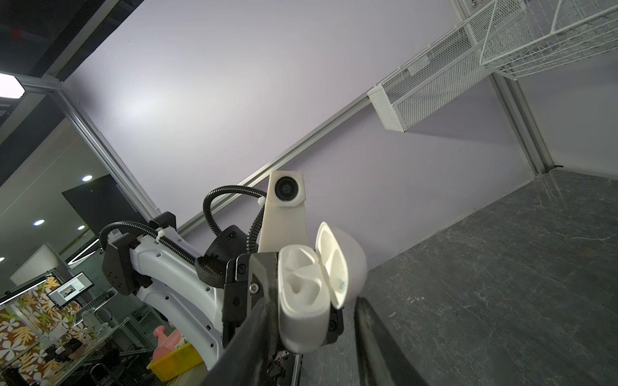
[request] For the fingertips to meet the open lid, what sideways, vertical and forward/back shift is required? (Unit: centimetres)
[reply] Right 1.1 centimeters, then up 1.7 centimeters, then forward 0.9 centimeters
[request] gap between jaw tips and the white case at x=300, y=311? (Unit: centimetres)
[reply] 1.2 centimeters
